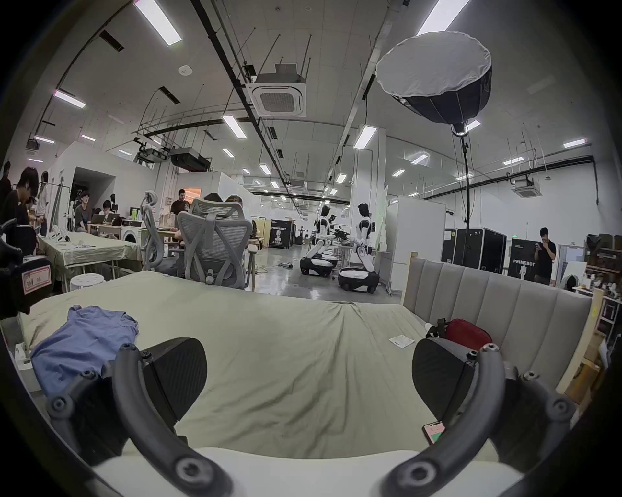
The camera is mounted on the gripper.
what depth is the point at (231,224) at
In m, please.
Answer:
1.063 metres
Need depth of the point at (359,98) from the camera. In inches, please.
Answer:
126.9 inches
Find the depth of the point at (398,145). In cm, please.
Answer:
588.8 centimetres
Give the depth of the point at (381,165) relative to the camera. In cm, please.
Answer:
569.1 centimetres
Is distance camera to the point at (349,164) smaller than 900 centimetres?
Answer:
yes
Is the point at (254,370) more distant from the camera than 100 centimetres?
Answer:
no
